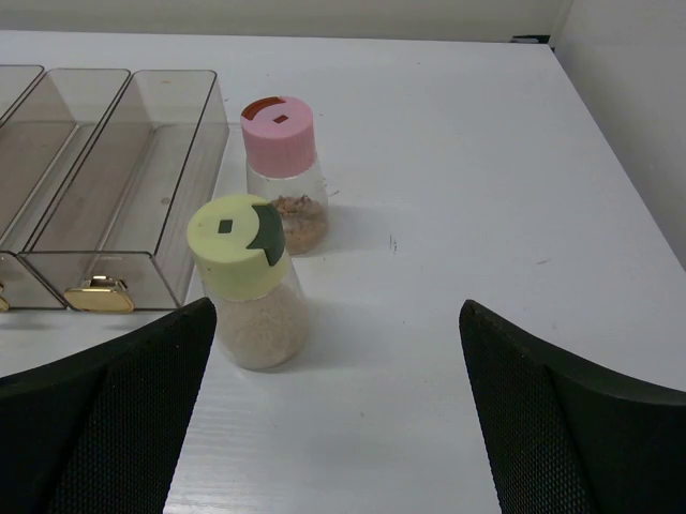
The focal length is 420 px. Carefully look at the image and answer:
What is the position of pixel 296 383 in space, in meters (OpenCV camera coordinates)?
(-0.036, 0.083, 0.269)

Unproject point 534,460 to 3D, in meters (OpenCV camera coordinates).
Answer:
(0.038, 0.043, 0.086)

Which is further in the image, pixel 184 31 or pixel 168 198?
pixel 184 31

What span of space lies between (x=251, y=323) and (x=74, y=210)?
0.614 feet

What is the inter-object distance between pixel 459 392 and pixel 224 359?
0.507 ft

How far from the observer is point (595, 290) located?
31.9 cm

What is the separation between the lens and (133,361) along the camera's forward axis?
0.095m

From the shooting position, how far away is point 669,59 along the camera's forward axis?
1.294 ft

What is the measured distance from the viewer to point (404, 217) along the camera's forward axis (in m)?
0.361

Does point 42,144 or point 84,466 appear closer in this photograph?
point 84,466

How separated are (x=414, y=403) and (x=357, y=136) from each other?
0.274m

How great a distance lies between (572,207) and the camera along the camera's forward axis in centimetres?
37.6

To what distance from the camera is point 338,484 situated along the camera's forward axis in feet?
0.768

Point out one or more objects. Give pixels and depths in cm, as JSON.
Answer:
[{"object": "pink-capped bottle", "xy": [282, 171], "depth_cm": 27.3}, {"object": "yellow-capped bottle", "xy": [247, 284], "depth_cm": 20.6}]

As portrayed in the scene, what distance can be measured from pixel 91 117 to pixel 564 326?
48.0 cm

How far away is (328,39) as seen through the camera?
563 mm

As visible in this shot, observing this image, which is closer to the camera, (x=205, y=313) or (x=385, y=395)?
(x=205, y=313)

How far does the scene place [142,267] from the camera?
0.260 meters
